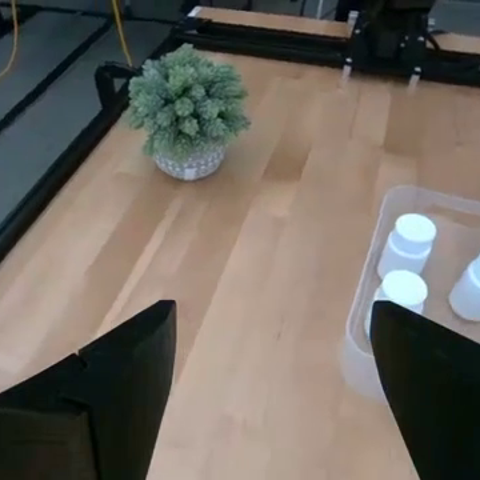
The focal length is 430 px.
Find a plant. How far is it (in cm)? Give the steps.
Position in the image: (186, 94)
Endpoints: (133, 126), (240, 79)
Size in the image = √((240 - 133)² + (126 - 79)²) = 117 px
Actual size ≈ 14.0 cm
Distance from the camera = focal length × actual size / size in the image = 430 × 14.0 / 117 = 51.5 cm
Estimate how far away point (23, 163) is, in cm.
211.2
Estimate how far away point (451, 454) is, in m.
0.072
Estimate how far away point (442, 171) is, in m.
0.574
